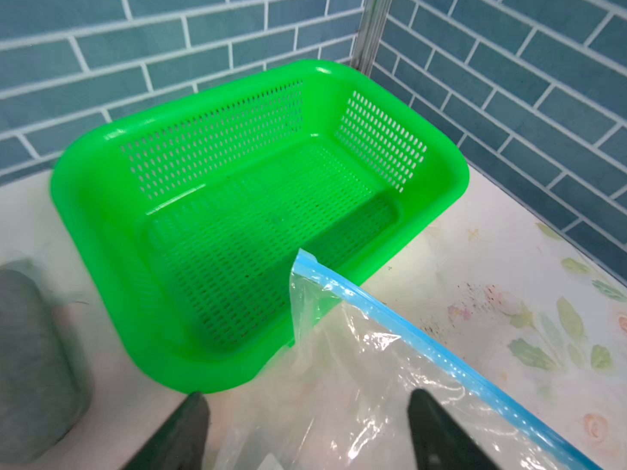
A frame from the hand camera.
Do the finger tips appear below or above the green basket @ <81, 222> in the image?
Below
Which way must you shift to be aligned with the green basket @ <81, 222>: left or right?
Left
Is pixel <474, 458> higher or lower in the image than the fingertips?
Lower
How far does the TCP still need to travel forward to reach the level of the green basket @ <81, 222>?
5.7 in
